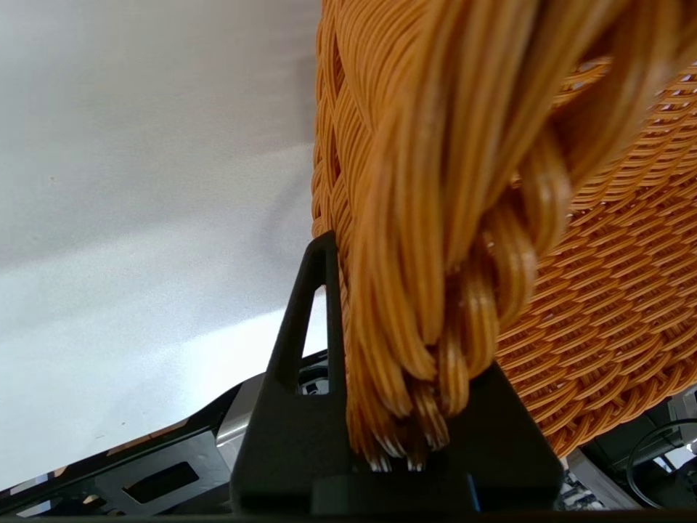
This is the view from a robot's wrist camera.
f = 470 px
(1) Which is nearest the camera out of pixel x=44, y=447 and pixel x=3, y=301?
1. pixel x=3, y=301 2. pixel x=44, y=447
Solution: 1.
(2) How far off is pixel x=306, y=94 from whoever took this picture?
1. 3.4 cm 2. 15.9 cm 3. 7.3 cm 4. 1.6 cm
Solution: 2.
(3) Identify whichever of pixel x=56, y=51 and pixel x=300, y=248 lies farther from the camera.
1. pixel x=56, y=51 2. pixel x=300, y=248
Solution: 2.
(4) Between pixel x=300, y=248 and pixel x=56, y=51, how far is it?
1. 17.3 cm 2. 12.2 cm
Solution: 2.
(5) What is the depth value of pixel x=58, y=465?
1. 26.5 cm 2. 17.8 cm 3. 39.3 cm
Solution: 1.
(6) Where along the depth axis is pixel x=89, y=448, counting from the camera?
1. 26.7 cm 2. 7.1 cm 3. 13.8 cm 4. 3.7 cm
Solution: 1.
